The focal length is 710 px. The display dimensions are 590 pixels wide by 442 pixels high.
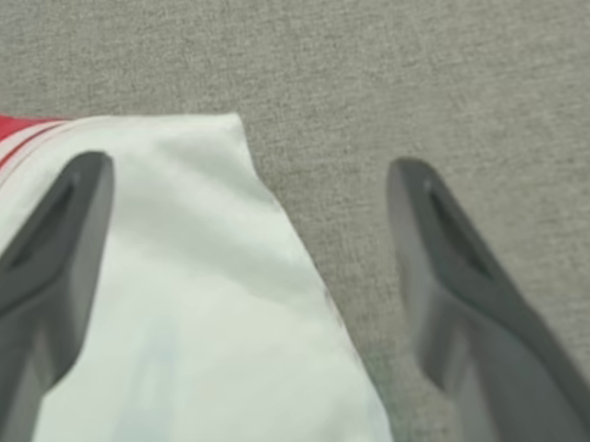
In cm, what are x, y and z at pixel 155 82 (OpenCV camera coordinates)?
(-4.2, -4.2, 20.4)

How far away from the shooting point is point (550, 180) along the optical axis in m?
0.179

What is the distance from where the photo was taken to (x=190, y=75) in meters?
0.204

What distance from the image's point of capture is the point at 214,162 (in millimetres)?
154

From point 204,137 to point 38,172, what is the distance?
0.126ft

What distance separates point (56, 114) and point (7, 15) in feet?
0.172

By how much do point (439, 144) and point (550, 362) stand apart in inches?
4.58

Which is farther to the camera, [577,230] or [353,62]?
[353,62]

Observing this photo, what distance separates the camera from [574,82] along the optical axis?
192mm

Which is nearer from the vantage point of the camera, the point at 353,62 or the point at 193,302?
the point at 193,302

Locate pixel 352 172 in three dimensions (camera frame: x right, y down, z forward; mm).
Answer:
(15, -13, 185)

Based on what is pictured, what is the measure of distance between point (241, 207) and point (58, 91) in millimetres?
87

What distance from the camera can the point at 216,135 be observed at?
0.154 m

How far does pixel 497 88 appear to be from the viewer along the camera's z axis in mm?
193

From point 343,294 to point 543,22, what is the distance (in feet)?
0.334

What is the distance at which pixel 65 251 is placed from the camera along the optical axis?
0.085m

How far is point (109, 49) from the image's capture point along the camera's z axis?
0.698 feet

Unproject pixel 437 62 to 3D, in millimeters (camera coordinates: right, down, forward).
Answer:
(40, -46, 199)

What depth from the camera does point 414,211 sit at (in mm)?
95

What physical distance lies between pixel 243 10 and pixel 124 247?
0.317 ft
